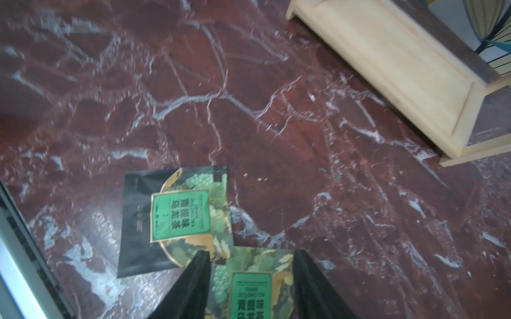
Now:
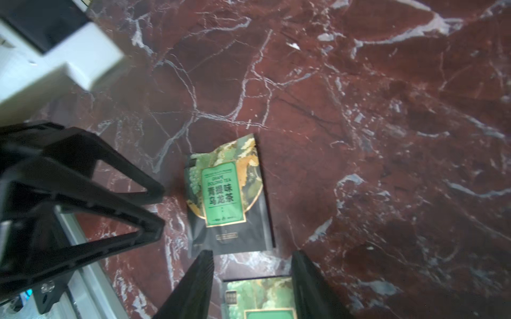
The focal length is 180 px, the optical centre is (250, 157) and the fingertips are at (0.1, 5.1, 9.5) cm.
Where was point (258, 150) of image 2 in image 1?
[271, 150]
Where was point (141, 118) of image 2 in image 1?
[153, 56]
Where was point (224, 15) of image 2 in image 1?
[270, 39]
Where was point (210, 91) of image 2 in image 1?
[242, 83]
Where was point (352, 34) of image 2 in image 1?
[343, 114]
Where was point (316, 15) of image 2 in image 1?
[328, 89]
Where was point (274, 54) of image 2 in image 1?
[298, 93]
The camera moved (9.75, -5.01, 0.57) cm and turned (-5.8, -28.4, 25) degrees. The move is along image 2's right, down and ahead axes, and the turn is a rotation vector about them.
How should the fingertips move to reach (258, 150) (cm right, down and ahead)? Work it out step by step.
Same point in image 1: (271, 150)
Lens distortion: small
Corrected for the turn = (271, 150) rotated by (5.8, 28.4, -25) degrees = (363, 96)
Shift in x = 363 - 258 = 105 px
Pixels from centre = 363 - 250 = 113 px
Depth = (focal length · move right - pixels from centre · move ahead) / shift = (180 · 9.75 - 113 · 0.57) / 105 = (1755 - 64.41) / 105 = 1690.59 / 105 = 16.1 cm
Right of the camera = (x - centre x) · depth / focal length = (258 - 250) · 16.1 / 180 = 0.7 cm
Down from the camera = (y - centre y) · depth / focal length = (150 - 157) · 16.1 / 180 = -0.6 cm
Offset = (right, down, depth) - fingertips = (0.7, -0.6, 16.1) - (0.1, 5.1, 9.5) = (0.6, -5.7, 6.6) cm
Would the fingertips close on that exact spot? no
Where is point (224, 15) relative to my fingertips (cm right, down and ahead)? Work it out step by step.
Same point in image 1: (270, 39)
Lens distortion: small
Corrected for the turn = (270, 39) rotated by (5.8, 28.4, -25) degrees = (303, -24)
Shift in x = 303 - 224 = 79 px
Pixels from centre = 303 - 250 = 53 px
Depth = (focal length · move right - pixels from centre · move ahead) / shift = (180 · 9.75 - 53 · 0.57) / 79 = (1755 - 30.21) / 79 = 1724.79 / 79 = 21.8 cm
Right of the camera ≈ -3.2 cm
Down from the camera ≈ -16.1 cm
Offset = (right, down, depth) - fingertips = (-3.2, -16.1, 21.8) - (0.1, 5.1, 9.5) = (-3.3, -21.2, 12.3) cm
Would the fingertips close on that exact spot? no
